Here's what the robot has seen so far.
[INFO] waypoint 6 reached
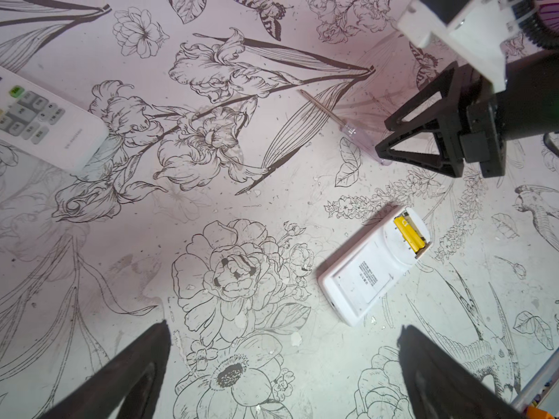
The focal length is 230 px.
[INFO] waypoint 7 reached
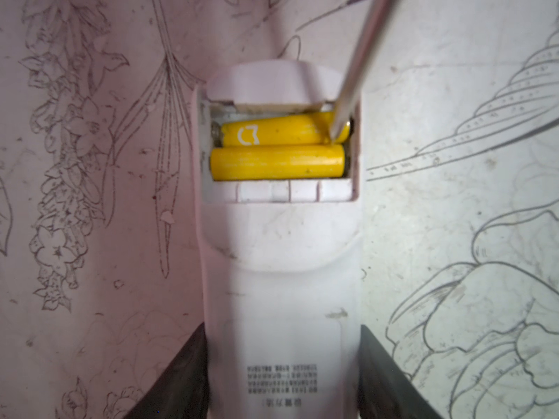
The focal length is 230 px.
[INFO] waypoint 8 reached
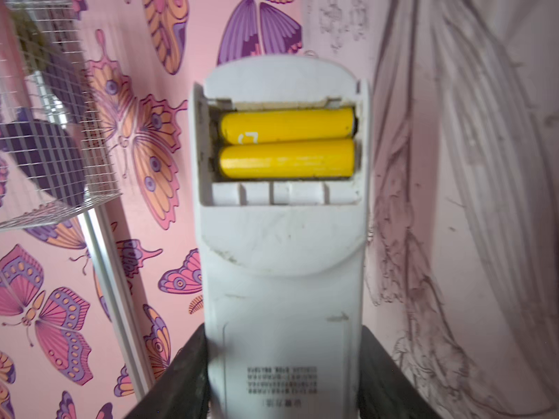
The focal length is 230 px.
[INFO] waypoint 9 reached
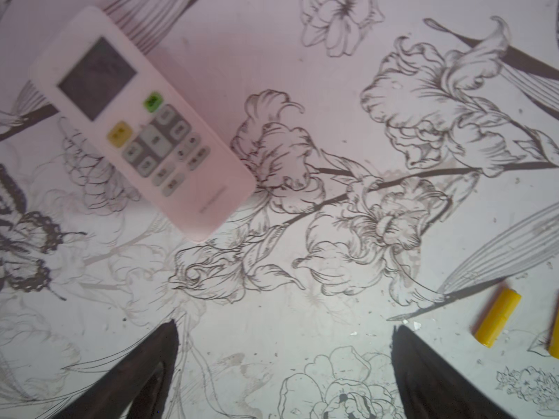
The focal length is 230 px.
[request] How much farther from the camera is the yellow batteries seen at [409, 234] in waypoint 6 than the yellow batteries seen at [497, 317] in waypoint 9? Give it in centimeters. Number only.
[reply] 10.4
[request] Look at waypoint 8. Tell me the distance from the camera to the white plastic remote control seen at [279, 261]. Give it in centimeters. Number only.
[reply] 7.5
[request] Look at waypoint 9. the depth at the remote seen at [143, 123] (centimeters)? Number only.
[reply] 13.6
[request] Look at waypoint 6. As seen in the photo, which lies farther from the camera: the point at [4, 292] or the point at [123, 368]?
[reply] point at [4, 292]
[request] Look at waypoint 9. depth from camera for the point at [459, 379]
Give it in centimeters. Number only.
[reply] 6.6
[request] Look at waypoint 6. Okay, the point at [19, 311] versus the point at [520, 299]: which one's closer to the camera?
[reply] point at [19, 311]
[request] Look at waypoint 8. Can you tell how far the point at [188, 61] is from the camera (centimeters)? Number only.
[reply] 39.5
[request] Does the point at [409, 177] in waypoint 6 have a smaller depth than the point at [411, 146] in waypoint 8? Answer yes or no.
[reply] no
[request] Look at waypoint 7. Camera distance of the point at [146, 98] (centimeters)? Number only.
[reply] 9.4
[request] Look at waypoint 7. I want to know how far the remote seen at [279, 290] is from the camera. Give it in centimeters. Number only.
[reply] 7.6
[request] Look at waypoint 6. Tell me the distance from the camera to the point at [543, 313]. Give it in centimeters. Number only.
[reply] 31.3
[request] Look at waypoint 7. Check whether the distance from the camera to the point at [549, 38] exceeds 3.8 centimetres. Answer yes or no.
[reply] yes
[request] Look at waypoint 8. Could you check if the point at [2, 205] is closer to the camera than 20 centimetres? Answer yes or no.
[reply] no
